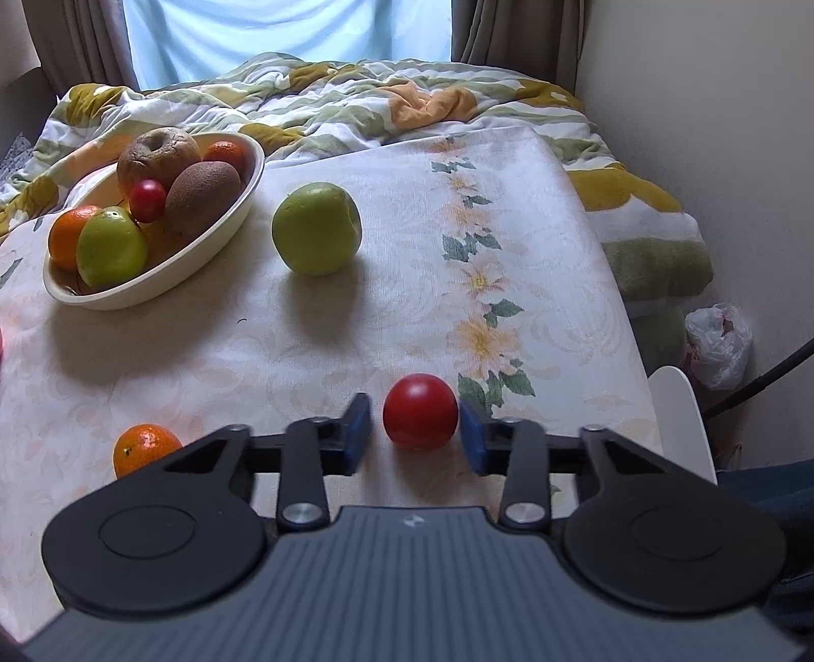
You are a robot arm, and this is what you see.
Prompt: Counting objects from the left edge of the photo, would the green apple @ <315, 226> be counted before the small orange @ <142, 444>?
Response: No

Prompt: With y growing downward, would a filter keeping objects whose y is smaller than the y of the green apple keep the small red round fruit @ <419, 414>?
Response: No

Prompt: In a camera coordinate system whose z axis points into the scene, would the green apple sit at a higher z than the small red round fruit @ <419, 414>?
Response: Yes

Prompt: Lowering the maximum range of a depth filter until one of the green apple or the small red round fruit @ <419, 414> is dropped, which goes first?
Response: The green apple

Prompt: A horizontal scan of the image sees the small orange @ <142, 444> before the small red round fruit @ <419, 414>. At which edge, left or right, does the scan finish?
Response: Right

